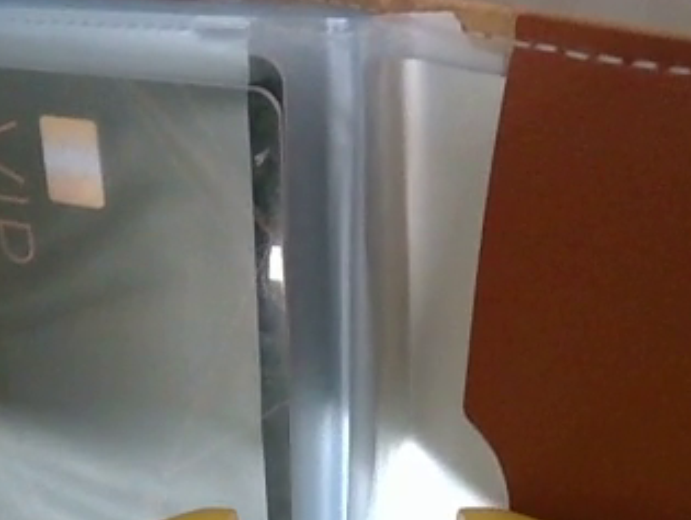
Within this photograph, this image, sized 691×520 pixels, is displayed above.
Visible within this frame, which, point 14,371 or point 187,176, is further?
point 14,371

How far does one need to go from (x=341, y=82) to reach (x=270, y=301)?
0.027m

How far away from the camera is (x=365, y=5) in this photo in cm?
9.8

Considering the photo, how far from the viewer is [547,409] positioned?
89 mm

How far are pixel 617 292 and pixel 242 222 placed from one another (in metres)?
0.041

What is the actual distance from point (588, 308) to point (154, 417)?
0.060 meters

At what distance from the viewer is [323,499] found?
0.112 m

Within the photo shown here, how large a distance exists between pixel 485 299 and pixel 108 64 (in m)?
0.050

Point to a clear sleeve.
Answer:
[398, 303]

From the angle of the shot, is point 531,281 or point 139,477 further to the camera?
point 139,477

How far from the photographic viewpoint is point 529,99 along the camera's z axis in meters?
0.081

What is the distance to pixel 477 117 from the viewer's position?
91mm

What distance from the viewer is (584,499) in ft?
0.296

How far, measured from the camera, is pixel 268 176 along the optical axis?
0.311 feet

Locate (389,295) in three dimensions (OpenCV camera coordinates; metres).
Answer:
(0.005, 0.004, 0.103)

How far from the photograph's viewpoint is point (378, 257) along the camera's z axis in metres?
0.101

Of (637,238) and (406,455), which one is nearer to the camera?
(637,238)

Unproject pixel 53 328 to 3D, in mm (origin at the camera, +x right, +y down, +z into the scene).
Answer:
(-40, 9, 117)
